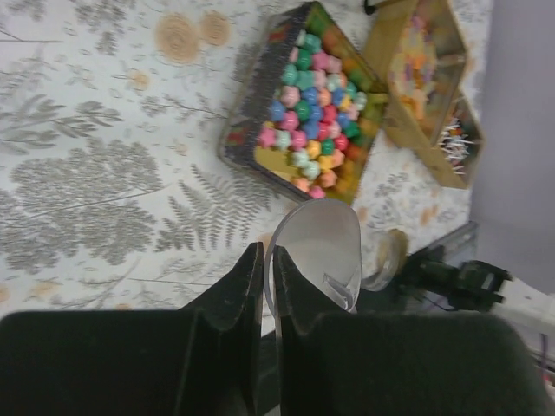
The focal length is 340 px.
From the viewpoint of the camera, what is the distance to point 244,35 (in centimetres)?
33.6

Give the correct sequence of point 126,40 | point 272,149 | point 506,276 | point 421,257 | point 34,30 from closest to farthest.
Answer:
point 34,30, point 126,40, point 272,149, point 506,276, point 421,257

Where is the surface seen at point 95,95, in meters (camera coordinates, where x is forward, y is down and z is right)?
(0.261, -0.089, -0.135)

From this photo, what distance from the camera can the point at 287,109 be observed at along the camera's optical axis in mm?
380

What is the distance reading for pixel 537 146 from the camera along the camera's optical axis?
726mm

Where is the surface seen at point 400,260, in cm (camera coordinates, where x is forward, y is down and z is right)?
(60.7, 8.8, 23.2)

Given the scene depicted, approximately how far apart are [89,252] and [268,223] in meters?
0.192

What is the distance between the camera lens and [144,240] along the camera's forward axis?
30.6 centimetres

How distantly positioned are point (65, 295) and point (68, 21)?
208mm

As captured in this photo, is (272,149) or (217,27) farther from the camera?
(272,149)

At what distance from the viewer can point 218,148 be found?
33.9 cm

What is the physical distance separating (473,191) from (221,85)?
757 millimetres

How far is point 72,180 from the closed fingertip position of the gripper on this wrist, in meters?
0.193

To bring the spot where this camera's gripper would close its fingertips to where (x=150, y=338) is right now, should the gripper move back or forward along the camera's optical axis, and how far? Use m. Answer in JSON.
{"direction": "back", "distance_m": 0.117}

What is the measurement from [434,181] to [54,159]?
2.085 feet

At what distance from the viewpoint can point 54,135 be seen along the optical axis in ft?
0.812

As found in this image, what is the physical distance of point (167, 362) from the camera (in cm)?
3.4

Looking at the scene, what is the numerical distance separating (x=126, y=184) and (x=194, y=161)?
67 mm

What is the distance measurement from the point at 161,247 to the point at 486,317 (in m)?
0.311

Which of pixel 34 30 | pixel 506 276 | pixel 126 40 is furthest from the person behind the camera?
pixel 506 276

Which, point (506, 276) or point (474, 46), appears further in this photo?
point (474, 46)

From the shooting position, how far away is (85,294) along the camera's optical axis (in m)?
0.281

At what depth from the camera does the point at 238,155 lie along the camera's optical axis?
313 millimetres

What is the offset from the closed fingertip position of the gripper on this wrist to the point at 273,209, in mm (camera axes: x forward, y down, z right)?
(252, -20, 5)

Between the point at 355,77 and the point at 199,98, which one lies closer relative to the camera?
the point at 199,98

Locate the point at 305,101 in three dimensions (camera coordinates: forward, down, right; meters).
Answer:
(0.385, -0.124, 0.040)

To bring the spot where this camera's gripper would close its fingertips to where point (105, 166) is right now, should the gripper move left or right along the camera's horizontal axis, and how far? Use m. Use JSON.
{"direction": "left", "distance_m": 0.133}
